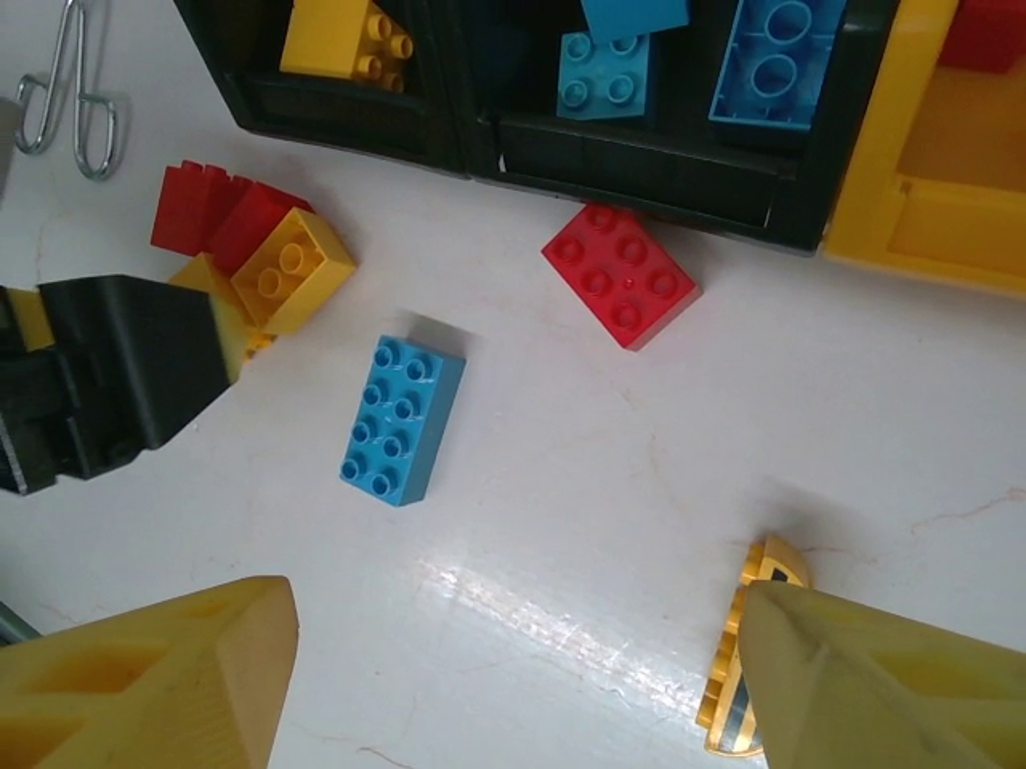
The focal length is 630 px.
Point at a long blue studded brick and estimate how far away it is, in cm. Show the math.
Pixel: (399, 418)
Edge pixels: (376, 497), (424, 344)
Size in pixels = √((424 − 376)² + (497 − 344)²) = 160 px
Actual size ≈ 6.4 cm
Depth = focal length × actual size / size in pixels = 630 × 6.4 / 160 = 25.2 cm
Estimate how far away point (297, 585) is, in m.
0.296
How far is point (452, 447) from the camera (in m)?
0.263
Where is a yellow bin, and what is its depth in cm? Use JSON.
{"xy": [946, 226], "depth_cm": 15.8}
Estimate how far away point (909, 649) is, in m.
0.071
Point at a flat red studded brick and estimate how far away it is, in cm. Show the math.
Pixel: (621, 274)
Edge pixels: (571, 221), (666, 323)
Size in pixels = √((666 − 571)² + (323 − 221)²) = 139 px
Actual size ≈ 4.9 cm
Depth = focal length × actual size / size in pixels = 630 × 4.9 / 139 = 22.2 cm
